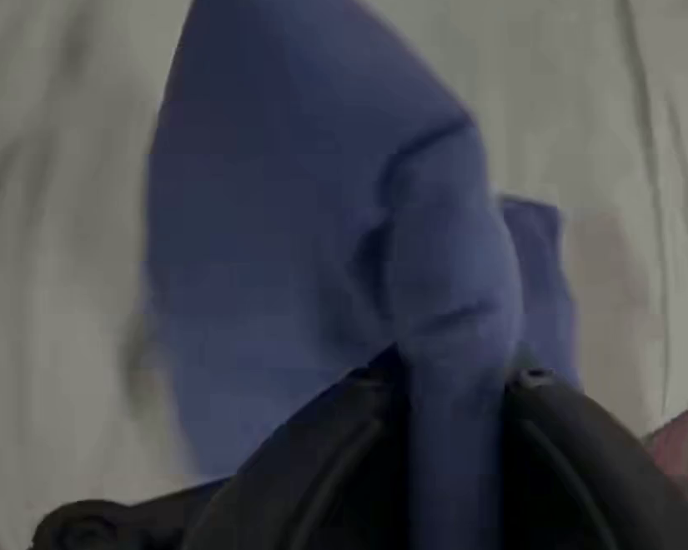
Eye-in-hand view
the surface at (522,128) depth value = 32.0 centimeters
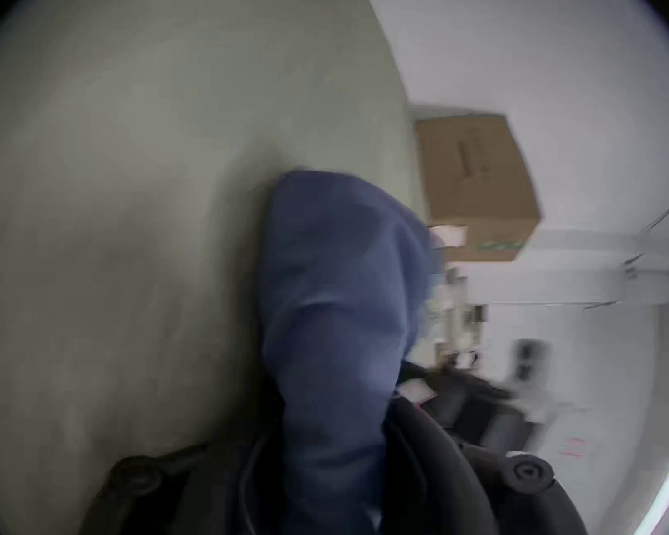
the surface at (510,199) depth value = 74.0 centimeters
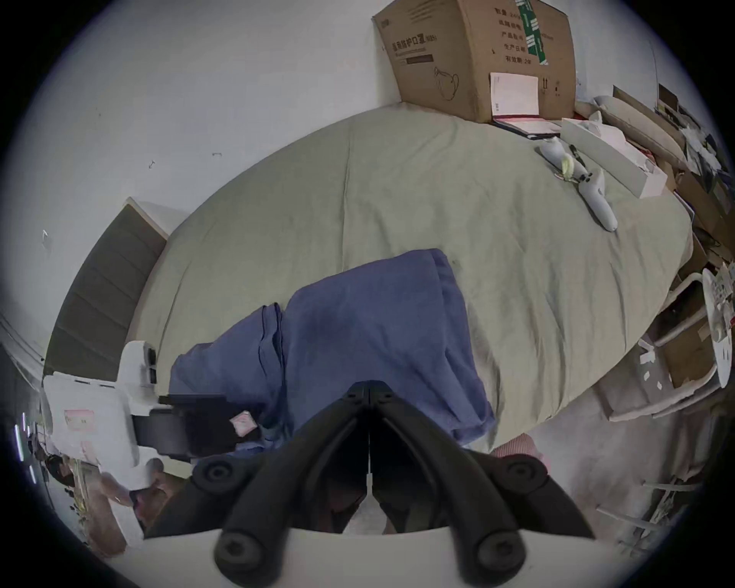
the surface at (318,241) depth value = 31.4 centimeters
